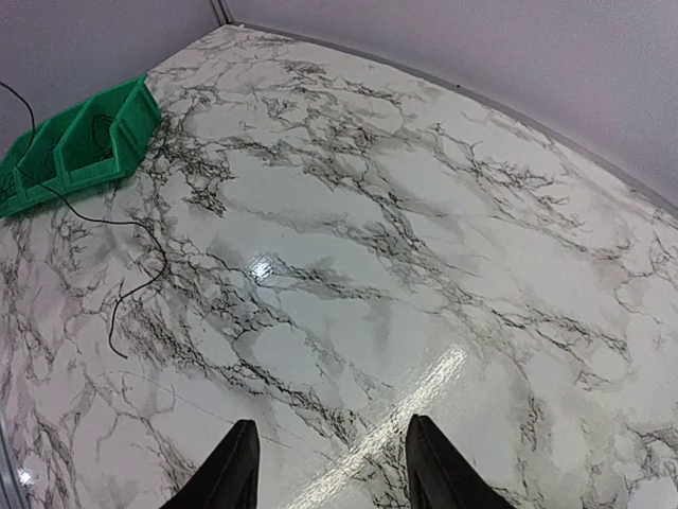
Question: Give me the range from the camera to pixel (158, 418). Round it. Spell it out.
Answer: twenty-seven centimetres

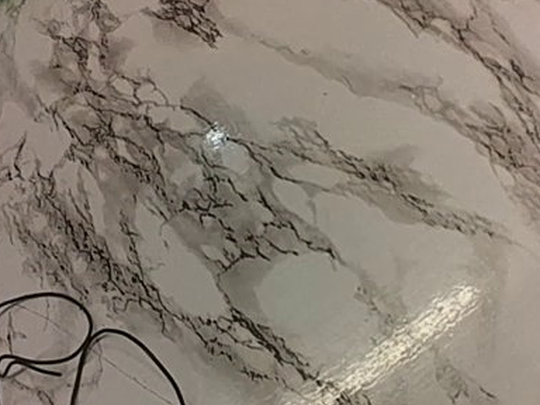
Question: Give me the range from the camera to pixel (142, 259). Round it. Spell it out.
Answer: twenty-three centimetres

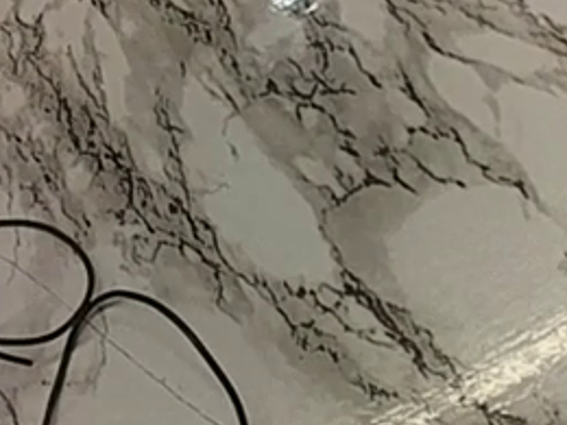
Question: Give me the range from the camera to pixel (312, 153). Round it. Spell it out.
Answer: twenty-one centimetres

